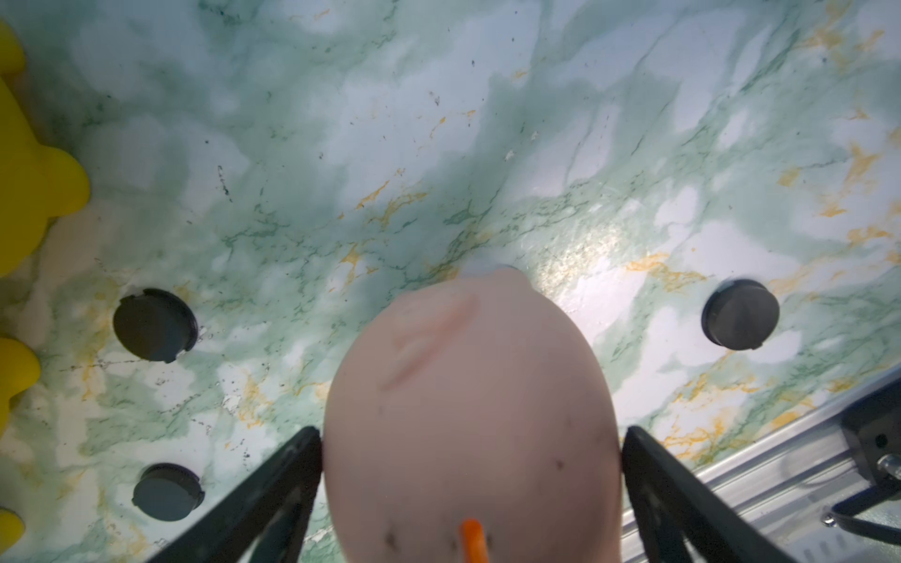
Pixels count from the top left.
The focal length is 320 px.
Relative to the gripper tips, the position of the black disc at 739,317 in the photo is higher.
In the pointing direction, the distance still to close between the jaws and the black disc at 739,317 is 69mm.
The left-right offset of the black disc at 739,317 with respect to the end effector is 138mm right.
